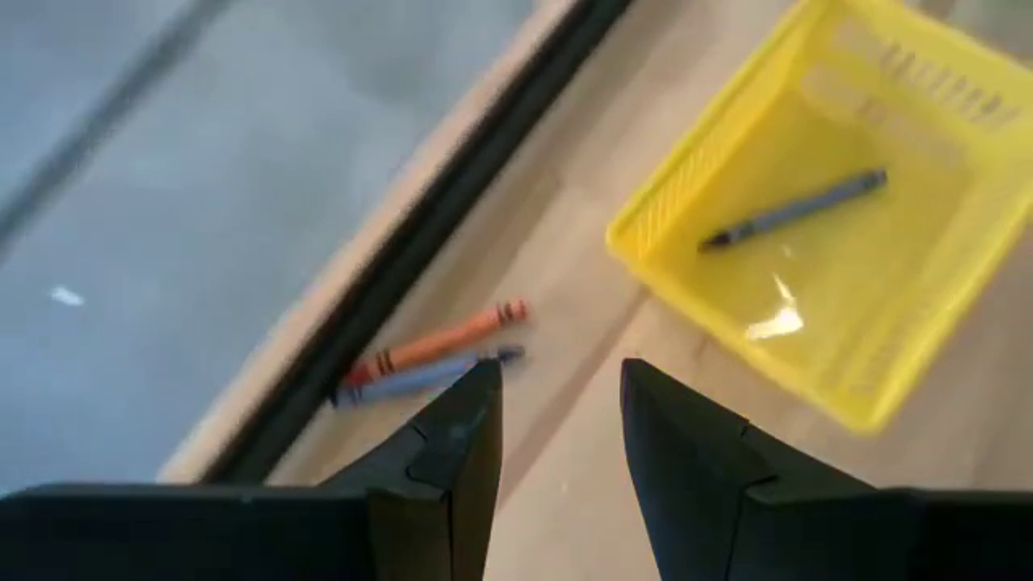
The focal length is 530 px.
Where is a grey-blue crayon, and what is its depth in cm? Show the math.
Position in the image: (801, 210)
Edges: (700, 246), (884, 175)
Size in the image = sqrt((884 - 700)**2 + (246 - 175)**2) = 197 px
Real size ~ 9.0 cm
Depth = focal length * real size / size in the image = 530 * 9.0 / 197 = 24.2 cm
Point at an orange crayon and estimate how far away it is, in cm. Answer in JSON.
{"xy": [439, 342], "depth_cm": 24.8}
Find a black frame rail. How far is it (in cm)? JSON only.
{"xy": [436, 210], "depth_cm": 25.1}
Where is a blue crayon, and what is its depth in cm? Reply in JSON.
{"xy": [422, 380], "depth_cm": 24.6}
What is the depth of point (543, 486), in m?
0.230
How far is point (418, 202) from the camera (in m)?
0.251
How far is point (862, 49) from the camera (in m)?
0.222
